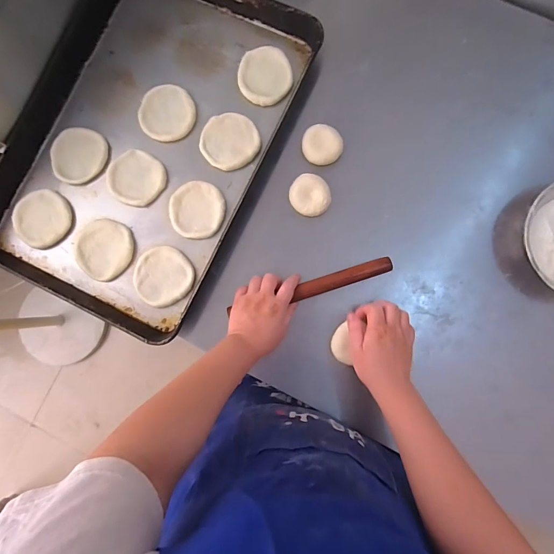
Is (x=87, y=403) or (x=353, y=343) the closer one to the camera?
(x=353, y=343)

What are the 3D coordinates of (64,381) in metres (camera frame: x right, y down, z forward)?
(-0.821, 0.402, 1.293)

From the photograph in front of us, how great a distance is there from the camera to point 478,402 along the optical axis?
53.0 cm

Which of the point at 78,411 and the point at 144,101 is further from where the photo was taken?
the point at 78,411

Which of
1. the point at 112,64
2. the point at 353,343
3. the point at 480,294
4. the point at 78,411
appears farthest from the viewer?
the point at 78,411

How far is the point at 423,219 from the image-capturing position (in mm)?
562

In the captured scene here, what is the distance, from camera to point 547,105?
0.562m

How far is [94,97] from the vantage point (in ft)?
1.975

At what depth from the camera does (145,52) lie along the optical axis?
2.000 ft

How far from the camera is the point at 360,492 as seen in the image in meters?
0.338

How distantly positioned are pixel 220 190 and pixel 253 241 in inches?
4.14

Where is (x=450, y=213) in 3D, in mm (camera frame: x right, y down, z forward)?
(289, -105, 559)

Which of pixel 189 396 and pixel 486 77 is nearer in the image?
pixel 189 396

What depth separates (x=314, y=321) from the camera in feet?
1.923

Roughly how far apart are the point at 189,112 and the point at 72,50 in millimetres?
229

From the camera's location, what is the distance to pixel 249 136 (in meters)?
0.592

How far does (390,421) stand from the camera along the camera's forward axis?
1.424ft

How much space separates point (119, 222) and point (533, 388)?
2.442 feet

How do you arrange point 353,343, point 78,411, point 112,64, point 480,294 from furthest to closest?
point 78,411 > point 112,64 > point 480,294 > point 353,343

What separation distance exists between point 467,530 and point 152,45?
33.18 inches

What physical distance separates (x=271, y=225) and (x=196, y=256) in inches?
5.73

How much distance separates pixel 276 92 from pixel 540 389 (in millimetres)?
660

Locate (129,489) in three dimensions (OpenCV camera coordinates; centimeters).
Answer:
(-11.8, 17.1, 26.9)
